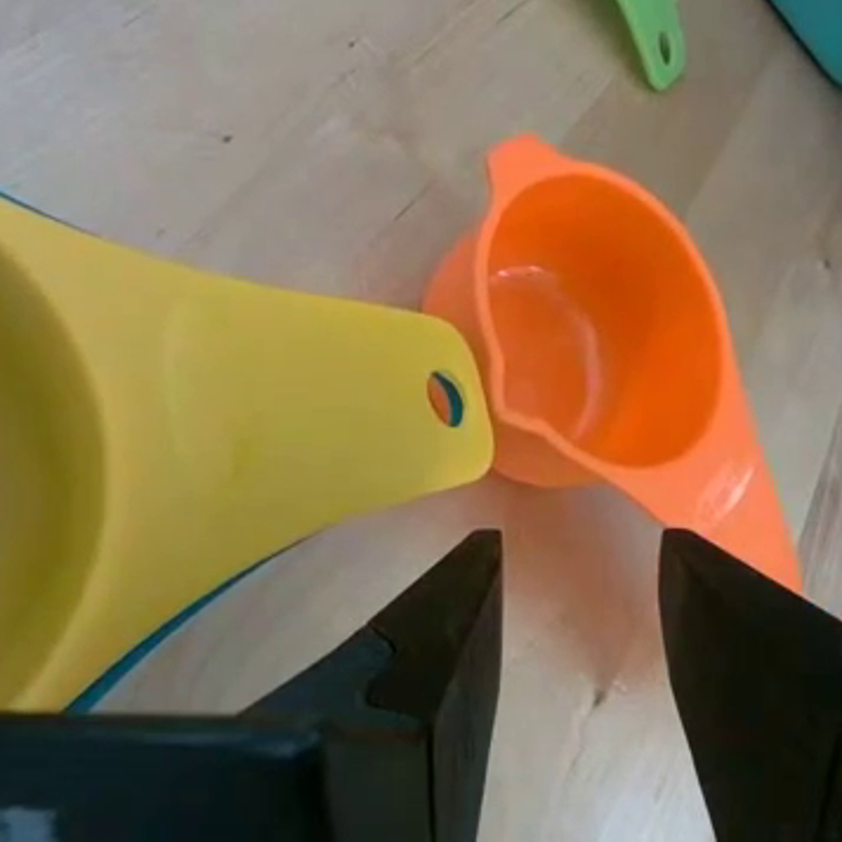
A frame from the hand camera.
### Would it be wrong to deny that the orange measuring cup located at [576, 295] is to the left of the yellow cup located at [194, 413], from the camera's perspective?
no

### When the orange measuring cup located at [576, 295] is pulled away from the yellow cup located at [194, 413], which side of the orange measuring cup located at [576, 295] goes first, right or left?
right

